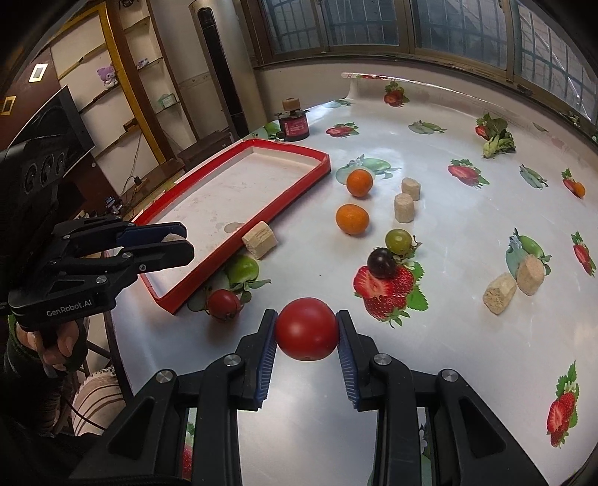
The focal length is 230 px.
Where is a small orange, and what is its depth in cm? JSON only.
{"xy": [351, 218], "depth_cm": 23.2}
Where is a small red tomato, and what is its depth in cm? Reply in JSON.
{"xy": [225, 306], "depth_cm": 19.4}
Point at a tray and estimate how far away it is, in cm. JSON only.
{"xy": [256, 178], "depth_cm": 35.8}
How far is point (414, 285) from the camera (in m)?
0.201
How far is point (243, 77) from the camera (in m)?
1.457
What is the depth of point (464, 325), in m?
0.165
